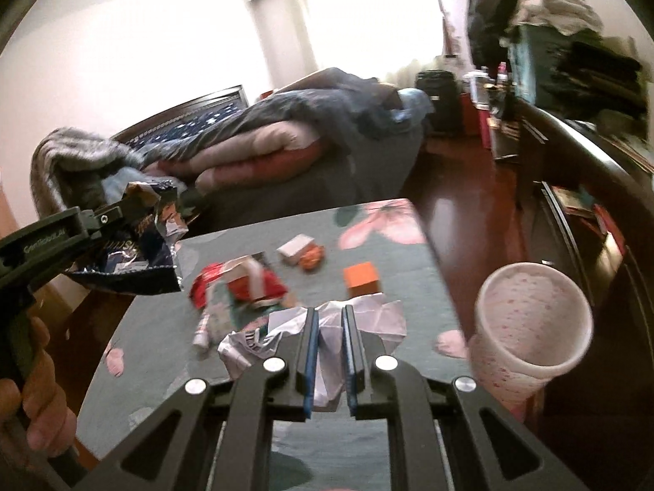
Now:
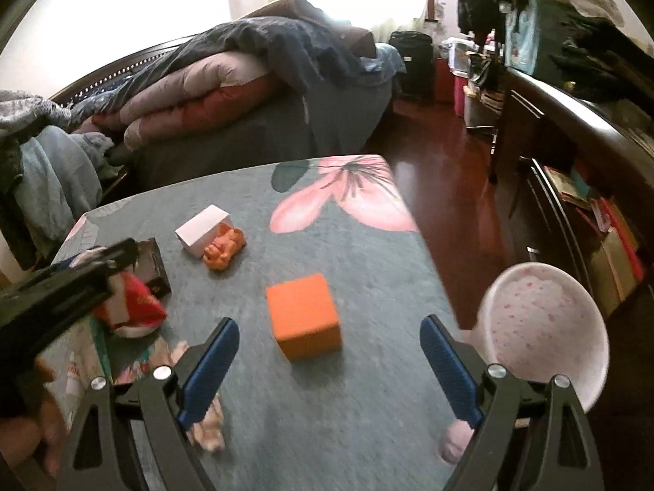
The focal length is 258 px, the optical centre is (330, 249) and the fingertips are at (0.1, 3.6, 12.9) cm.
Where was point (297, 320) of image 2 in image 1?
[359, 279]
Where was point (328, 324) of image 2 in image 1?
[374, 280]
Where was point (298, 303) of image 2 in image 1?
[359, 273]
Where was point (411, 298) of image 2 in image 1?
[420, 276]
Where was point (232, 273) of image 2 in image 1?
[318, 271]
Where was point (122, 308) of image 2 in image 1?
[261, 288]
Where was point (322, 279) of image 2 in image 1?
[370, 263]
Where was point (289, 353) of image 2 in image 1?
[356, 293]
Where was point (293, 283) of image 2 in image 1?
[356, 266]
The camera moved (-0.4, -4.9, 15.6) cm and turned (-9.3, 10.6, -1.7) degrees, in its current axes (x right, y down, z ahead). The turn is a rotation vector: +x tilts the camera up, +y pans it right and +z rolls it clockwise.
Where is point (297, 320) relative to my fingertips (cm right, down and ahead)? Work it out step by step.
In image 1: (359, 279)
Lens distortion: small
Corrected for the turn = (359, 279) rotated by (9.3, -10.6, 1.7) degrees = (311, 237)
Shift in y = 237 - 320 = -83 px
Pixels from centre = 237 - 249 = -12 px
Depth = (focal length * move down - pixels from centre * move ahead) / shift = (258 * (-4.9) - (-12) * 15.6) / (-83) = (-1264.2 - (-187.2)) / (-83) = -1077 / (-83) = 13.0 cm
Right of the camera: about -1.8 cm
Down from the camera: about 3.7 cm
Offset = (right, down, depth) - fingertips = (-1.8, 3.7, 13.0) - (0.1, 3.6, 12.9) = (-1.9, 0.1, 0.1) cm
Between the fingers? yes
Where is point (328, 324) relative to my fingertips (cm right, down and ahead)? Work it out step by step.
In image 1: (374, 280)
Lens distortion: small
Corrected for the turn = (374, 280) rotated by (9.3, -10.6, 1.7) degrees = (325, 238)
Shift in y = 238 - 324 = -86 px
Pixels from centre = 238 - 249 = -11 px
Depth = (focal length * move down - pixels from centre * move ahead) / shift = (258 * (-4.9) - (-11) * 15.6) / (-86) = (-1264.2 - (-171.6)) / (-86) = -1092.6 / (-86) = 12.7 cm
Right of the camera = (x - centre x) * depth / focal length = (328 - 330) * 12.7 / 258 = -0.1 cm
Down from the camera = (y - centre y) * depth / focal length = (324 - 249) * 12.7 / 258 = 3.7 cm
Offset = (right, down, depth) - fingertips = (-0.1, 3.7, 12.7) - (0.1, 3.6, 12.9) = (-0.2, 0.1, -0.2) cm
Between the fingers? yes
